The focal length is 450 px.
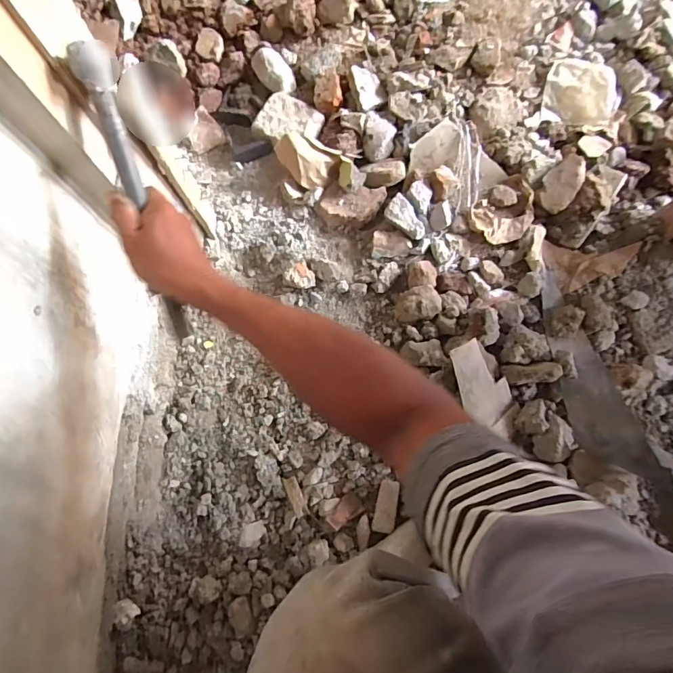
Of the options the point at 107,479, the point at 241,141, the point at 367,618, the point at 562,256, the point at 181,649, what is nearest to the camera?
the point at 367,618

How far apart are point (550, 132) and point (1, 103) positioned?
820 mm

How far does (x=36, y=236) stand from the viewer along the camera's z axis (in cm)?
42.9

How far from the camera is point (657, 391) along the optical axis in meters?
0.703

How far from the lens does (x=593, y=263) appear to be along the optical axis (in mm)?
723

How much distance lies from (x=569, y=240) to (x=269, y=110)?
58.2cm

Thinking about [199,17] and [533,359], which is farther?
[199,17]

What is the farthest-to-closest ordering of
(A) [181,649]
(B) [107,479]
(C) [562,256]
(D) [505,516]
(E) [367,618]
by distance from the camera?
(C) [562,256] → (A) [181,649] → (B) [107,479] → (E) [367,618] → (D) [505,516]

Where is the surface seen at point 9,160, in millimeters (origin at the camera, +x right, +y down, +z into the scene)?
(-291, -156, 396)

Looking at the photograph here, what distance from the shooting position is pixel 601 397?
67.7 centimetres

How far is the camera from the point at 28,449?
1.344ft

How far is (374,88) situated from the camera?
0.820 m

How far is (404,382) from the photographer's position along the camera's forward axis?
33.2cm

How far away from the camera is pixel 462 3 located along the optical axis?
860 mm

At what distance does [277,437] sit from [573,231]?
592 millimetres

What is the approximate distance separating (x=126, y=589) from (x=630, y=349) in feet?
2.713

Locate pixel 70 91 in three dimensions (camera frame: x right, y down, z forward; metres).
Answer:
(-0.241, -0.221, 0.402)

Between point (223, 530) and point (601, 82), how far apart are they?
38.43 inches

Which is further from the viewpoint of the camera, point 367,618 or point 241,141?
point 241,141

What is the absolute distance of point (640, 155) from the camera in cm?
76.6

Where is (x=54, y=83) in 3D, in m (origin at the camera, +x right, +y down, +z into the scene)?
(-0.246, -0.220, 0.388)

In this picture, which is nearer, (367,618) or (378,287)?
(367,618)

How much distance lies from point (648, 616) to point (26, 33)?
53.0cm
